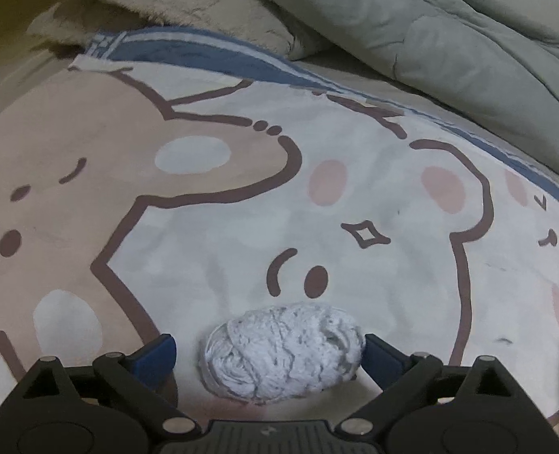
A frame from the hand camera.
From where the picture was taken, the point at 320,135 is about 261 millimetres away.
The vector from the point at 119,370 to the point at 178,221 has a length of 136 millimetres.
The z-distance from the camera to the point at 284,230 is 208 millimetres.
